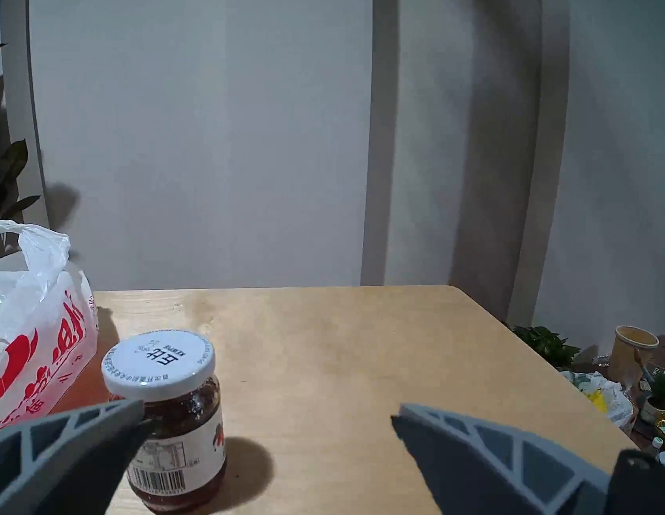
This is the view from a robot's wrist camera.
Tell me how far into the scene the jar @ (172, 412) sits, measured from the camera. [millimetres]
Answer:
I'd estimate 162 mm.
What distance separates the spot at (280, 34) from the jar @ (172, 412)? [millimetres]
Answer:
It's about 1383 mm.
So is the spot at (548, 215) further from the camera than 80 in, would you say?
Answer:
no
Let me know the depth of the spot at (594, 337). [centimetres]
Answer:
Depth: 181.2 cm.
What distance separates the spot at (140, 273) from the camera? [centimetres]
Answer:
About 156.8 cm from the camera.
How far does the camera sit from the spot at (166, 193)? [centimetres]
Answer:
Maybe 150.3 cm.
